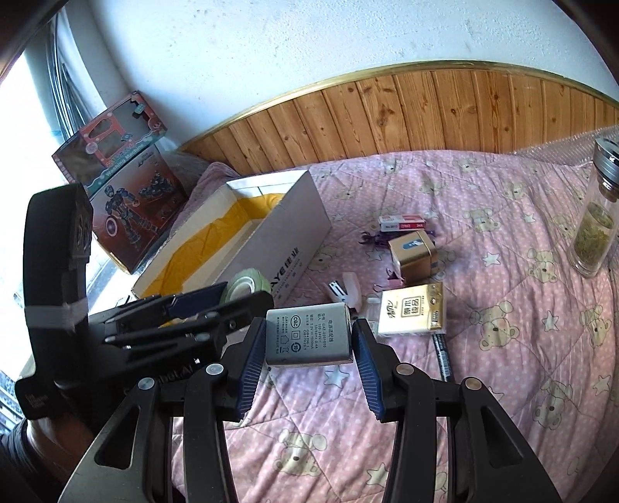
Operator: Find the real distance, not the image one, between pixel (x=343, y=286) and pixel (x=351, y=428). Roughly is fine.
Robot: 8 inches
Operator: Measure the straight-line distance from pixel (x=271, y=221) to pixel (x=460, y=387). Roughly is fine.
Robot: 11 inches
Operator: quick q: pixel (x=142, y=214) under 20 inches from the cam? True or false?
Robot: false
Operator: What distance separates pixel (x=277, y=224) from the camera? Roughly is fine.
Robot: 12 inches
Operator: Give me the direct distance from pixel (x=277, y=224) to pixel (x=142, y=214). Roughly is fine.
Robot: 31 inches
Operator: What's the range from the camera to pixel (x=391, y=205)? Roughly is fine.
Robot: 16 inches
